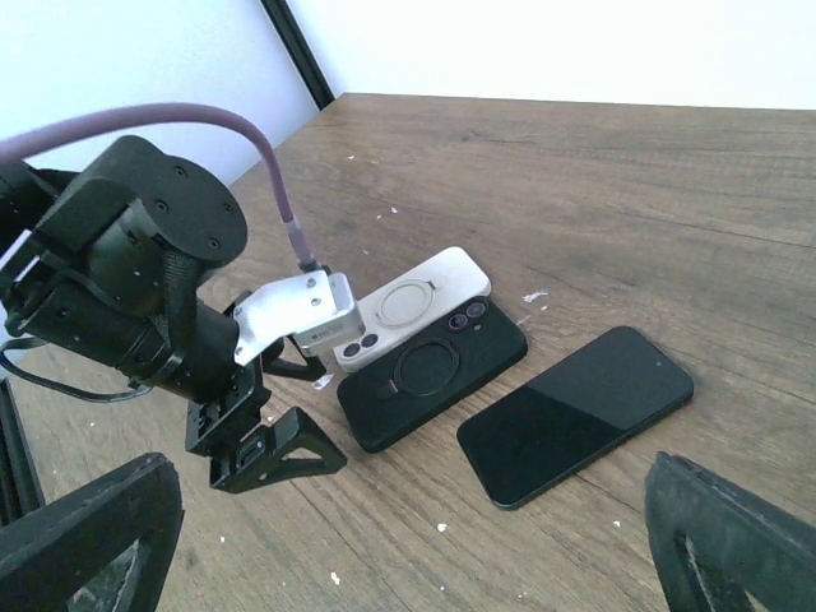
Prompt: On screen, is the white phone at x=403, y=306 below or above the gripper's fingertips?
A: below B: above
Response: B

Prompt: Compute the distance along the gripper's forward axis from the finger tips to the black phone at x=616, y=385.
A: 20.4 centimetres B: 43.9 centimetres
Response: A

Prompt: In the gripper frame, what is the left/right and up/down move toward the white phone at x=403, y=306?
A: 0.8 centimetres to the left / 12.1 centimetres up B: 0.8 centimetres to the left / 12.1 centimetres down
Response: B

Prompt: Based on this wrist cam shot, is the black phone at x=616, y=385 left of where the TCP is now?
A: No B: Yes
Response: A

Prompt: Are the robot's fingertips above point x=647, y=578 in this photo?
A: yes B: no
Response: A

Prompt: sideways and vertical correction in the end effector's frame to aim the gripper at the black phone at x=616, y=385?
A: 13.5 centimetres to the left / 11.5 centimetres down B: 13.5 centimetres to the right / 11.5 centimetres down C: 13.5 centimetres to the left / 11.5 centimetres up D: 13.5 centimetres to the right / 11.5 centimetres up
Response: B

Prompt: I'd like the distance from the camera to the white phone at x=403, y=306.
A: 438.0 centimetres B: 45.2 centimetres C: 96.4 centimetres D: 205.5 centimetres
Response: B

